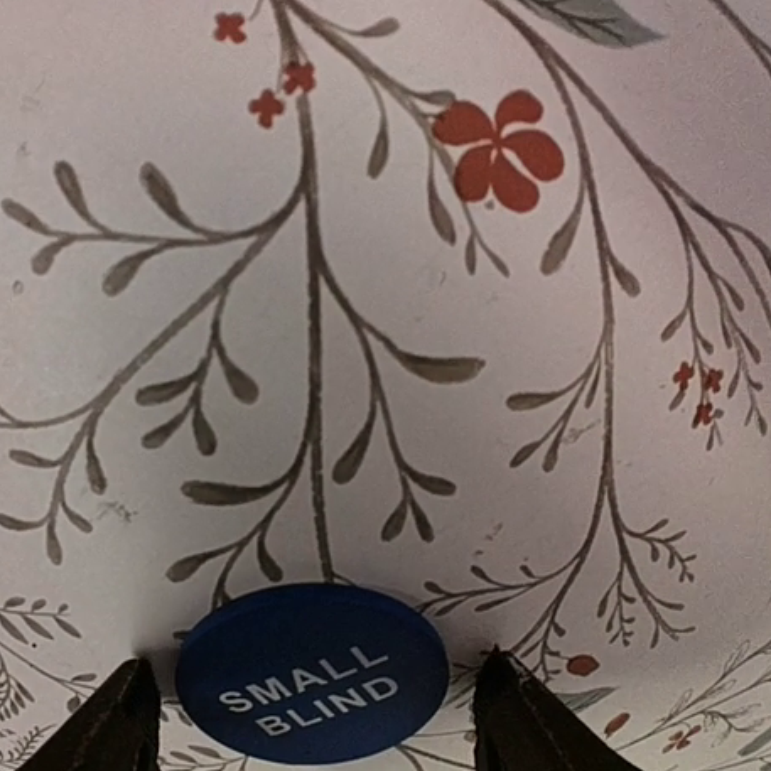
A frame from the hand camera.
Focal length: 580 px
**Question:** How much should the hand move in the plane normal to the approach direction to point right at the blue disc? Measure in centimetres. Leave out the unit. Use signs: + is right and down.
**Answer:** -0.3, -0.6

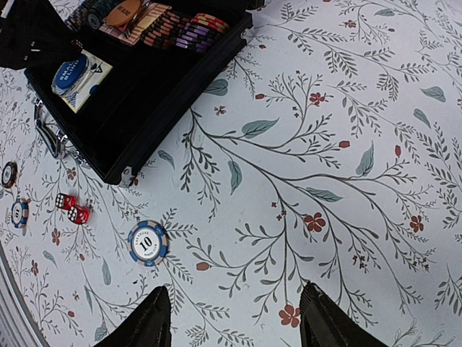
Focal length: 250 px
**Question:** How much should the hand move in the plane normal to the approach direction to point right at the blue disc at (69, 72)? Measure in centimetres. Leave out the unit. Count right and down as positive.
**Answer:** -18.8, -9.5

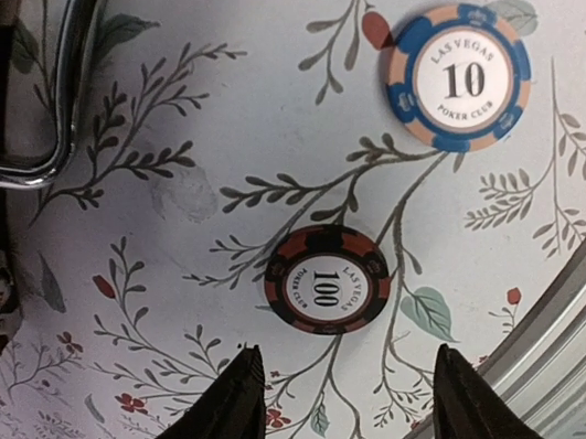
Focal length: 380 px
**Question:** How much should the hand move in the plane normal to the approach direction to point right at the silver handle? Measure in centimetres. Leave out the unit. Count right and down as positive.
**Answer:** -7.4, -8.8

